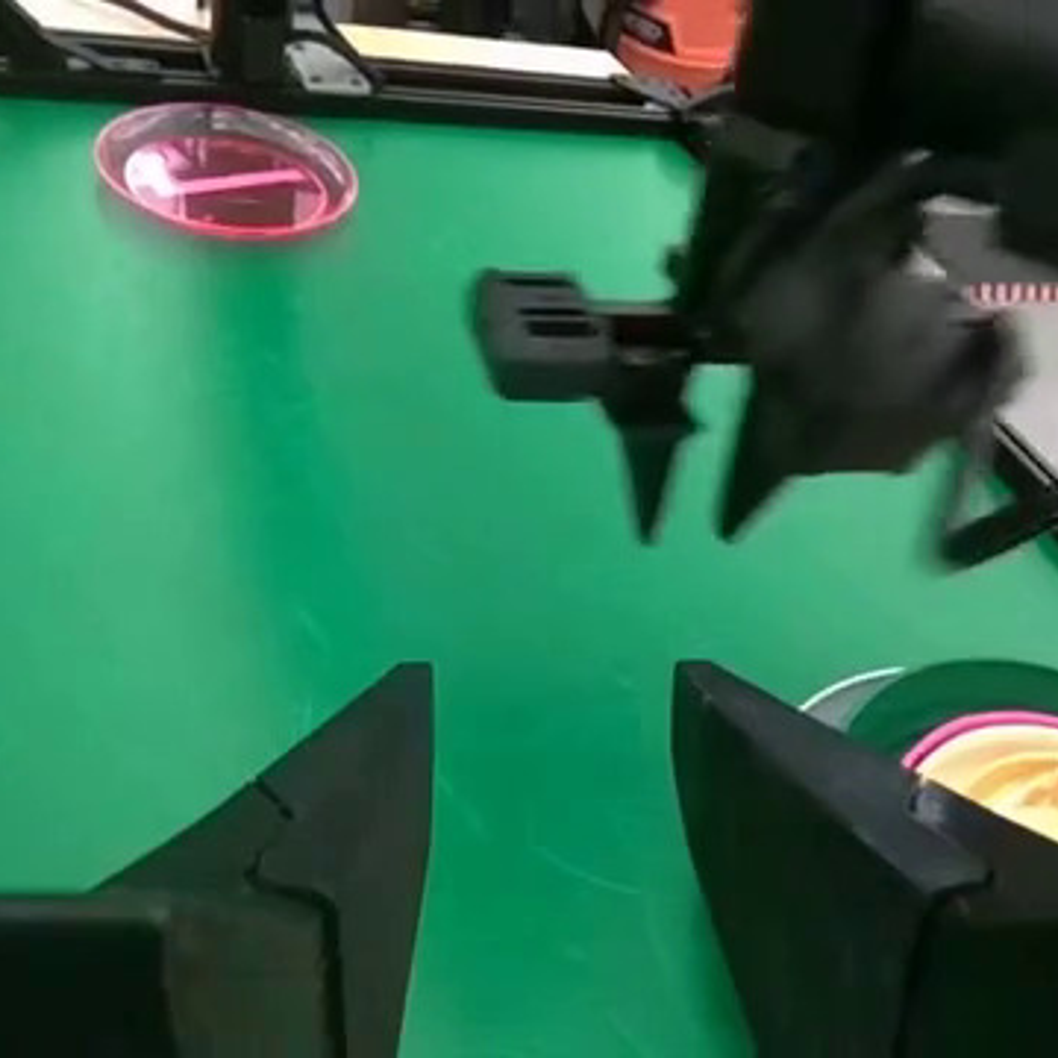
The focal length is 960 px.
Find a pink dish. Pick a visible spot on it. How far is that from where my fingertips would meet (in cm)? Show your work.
Where the fingertips would meet: pixel (553, 696), depth ≈ 10.9 cm
Pink dish: pixel (227, 168), depth ≈ 59.1 cm
Ahead = object depth − fingertip depth = 59.1 − 10.9 = 48.2 cm
Right of the fingertips ≈ -15.5 cm
Down from the fingertips ≈ -24.4 cm
Straight-line distance = √(ahead² + right² + down²) = √(48.2² + (-15.5)² + (-24.4)²) = 56.2 cm
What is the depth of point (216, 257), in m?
0.528
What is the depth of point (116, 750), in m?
0.322
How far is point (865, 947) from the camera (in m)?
0.066
